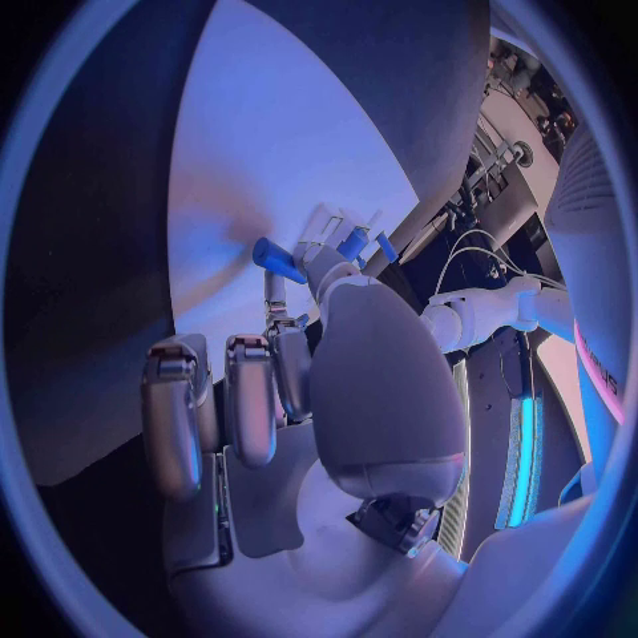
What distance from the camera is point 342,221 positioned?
0.489 ft

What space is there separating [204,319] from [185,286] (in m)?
0.050

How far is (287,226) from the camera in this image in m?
0.131

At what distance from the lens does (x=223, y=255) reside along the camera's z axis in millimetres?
109

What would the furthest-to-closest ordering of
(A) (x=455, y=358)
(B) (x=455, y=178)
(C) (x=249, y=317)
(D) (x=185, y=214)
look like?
(A) (x=455, y=358) → (B) (x=455, y=178) → (C) (x=249, y=317) → (D) (x=185, y=214)

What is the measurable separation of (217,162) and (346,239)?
0.130 m

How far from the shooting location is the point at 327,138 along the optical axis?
3.46 inches

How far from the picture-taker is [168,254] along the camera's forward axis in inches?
3.04

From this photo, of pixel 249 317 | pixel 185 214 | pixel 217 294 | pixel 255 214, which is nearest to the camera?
pixel 185 214

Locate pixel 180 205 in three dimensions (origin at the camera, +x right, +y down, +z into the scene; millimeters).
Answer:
(-62, -42, 63)

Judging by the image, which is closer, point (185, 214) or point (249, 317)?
point (185, 214)

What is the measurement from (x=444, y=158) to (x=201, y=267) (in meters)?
0.369

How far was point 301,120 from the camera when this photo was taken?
7.0 cm

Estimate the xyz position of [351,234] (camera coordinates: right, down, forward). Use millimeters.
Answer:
(36, -65, 164)

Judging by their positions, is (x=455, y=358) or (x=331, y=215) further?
(x=455, y=358)

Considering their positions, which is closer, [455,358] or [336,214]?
[336,214]

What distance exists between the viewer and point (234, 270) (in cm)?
12.8

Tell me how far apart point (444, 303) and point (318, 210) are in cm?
35.7

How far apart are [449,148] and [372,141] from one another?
0.726 feet

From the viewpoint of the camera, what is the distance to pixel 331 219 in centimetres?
13.6

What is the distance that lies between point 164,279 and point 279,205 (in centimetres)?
8.4

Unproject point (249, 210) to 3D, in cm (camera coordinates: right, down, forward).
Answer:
(-3.9, -5.2, 9.6)

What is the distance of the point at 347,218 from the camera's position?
15.3 centimetres
